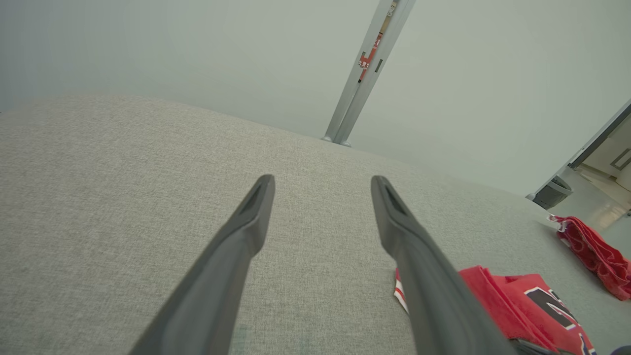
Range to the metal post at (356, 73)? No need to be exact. Estimated at 66cm.
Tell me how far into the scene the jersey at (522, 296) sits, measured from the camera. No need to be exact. Roughly 24cm from the viewpoint.
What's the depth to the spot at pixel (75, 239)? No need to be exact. Its depth is about 17cm.
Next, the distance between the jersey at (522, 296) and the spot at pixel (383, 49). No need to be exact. Somewhere around 60cm.
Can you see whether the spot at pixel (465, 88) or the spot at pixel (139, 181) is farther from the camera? the spot at pixel (465, 88)
